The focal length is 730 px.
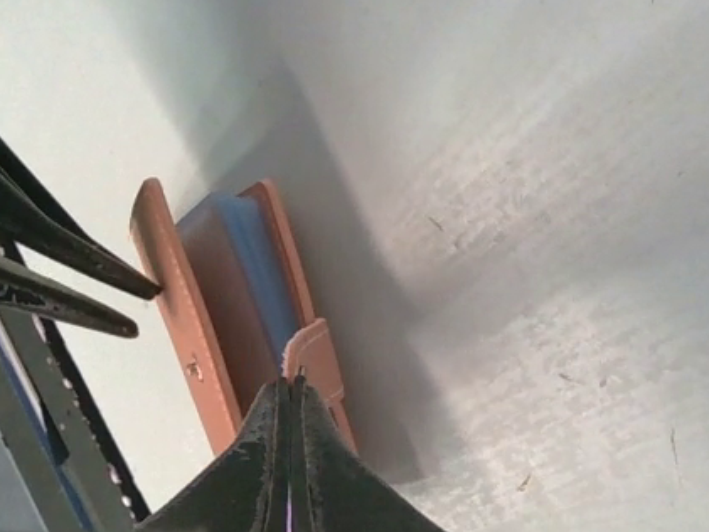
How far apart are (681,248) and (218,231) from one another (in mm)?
113

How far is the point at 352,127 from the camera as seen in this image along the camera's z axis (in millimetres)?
196

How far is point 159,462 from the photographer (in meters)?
0.32

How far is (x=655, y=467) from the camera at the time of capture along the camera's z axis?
0.16m

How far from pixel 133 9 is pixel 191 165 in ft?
0.18

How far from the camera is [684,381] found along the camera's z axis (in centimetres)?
15.4

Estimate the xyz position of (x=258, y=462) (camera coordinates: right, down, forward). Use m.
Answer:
(-0.013, 0.027, 0.097)

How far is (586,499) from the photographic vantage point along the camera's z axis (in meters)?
0.17

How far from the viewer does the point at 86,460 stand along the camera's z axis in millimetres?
365

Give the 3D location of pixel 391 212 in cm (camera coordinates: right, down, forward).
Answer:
(0.9, -1.4, 19.4)

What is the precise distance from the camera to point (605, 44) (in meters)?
0.15

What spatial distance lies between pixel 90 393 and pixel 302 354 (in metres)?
0.21

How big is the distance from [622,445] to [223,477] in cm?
10.8

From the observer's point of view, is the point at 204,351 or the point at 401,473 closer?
the point at 204,351

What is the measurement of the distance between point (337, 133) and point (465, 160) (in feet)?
0.13

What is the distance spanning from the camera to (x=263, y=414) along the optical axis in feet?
0.39

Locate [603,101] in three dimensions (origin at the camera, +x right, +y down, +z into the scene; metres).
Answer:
(0.049, -0.033, 0.152)

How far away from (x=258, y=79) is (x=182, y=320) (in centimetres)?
7.4

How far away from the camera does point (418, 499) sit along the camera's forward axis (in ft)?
0.70

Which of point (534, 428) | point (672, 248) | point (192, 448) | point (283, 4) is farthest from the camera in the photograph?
point (192, 448)

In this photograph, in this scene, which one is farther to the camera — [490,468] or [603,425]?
[490,468]

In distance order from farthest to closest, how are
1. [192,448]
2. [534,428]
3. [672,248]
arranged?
[192,448] > [534,428] > [672,248]

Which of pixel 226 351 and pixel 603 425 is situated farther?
pixel 226 351
